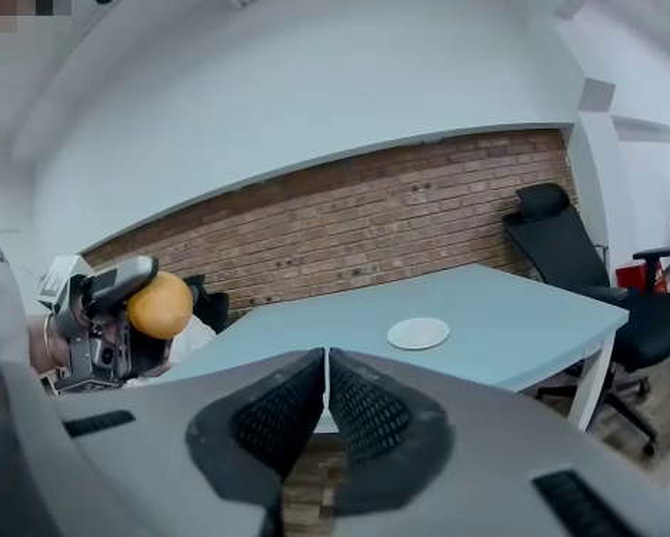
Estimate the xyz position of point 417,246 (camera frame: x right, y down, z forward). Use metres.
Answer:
(0.423, -0.108, 1.062)

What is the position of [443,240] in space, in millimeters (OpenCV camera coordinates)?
(560, -134, 1041)

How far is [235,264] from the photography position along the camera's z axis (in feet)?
3.90

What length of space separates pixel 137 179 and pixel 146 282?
1524 mm

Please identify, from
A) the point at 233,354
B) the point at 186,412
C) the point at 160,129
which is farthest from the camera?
the point at 160,129

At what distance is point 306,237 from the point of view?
3.665 ft

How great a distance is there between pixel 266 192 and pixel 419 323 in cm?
98.4

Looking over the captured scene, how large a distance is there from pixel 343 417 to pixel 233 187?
1.19 meters

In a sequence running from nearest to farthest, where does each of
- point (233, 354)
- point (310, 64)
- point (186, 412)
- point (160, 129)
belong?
1. point (186, 412)
2. point (233, 354)
3. point (310, 64)
4. point (160, 129)

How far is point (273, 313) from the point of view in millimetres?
1005

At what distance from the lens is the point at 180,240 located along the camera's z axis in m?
1.21

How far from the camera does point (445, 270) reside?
3.477 feet

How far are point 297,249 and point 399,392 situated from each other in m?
1.10

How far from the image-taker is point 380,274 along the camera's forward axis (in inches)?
43.50

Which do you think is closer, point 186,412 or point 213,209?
point 186,412

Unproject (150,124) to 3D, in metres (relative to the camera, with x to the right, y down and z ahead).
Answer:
(-1.221, -0.913, 0.959)

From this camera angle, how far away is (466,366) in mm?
369

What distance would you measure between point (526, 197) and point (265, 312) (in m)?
1.41

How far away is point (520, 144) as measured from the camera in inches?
35.09

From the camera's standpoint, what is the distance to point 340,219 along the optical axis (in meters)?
1.08

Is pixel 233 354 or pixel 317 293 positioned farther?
pixel 317 293

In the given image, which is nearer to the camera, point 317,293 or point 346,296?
point 346,296

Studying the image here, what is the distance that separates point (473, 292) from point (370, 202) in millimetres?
634
